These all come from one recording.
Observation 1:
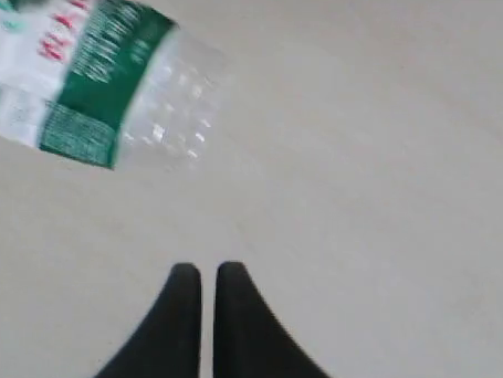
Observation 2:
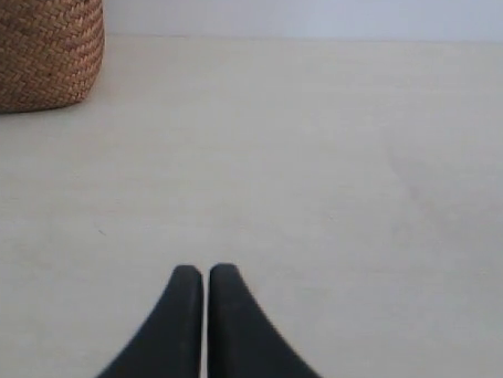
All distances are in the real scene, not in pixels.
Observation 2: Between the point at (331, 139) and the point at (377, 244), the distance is 5.2 inches.
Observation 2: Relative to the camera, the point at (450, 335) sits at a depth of 13.0 inches.
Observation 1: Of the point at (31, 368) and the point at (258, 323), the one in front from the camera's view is the point at (258, 323).
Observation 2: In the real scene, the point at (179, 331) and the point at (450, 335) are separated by 11.0 inches, point to point.
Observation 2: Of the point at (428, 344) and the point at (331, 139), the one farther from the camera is the point at (331, 139).
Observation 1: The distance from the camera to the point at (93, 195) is 13.0 inches.
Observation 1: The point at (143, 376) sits 2.9 inches from the camera.
